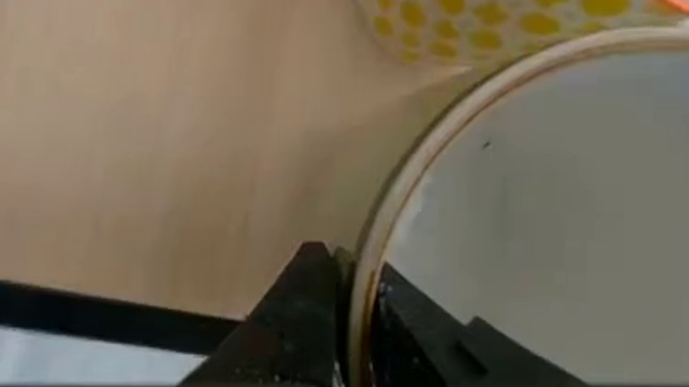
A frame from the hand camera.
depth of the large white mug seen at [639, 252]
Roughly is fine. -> roughly 133 millimeters
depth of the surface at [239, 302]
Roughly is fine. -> roughly 202 millimeters
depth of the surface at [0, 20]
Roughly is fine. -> roughly 164 millimeters
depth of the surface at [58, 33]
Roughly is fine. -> roughly 173 millimeters
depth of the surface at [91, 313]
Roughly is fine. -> roughly 154 millimeters
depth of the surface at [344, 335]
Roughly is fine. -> roughly 87 millimeters
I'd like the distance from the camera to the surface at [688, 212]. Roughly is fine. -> roughly 129 millimeters
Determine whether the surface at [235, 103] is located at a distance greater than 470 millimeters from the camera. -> nope
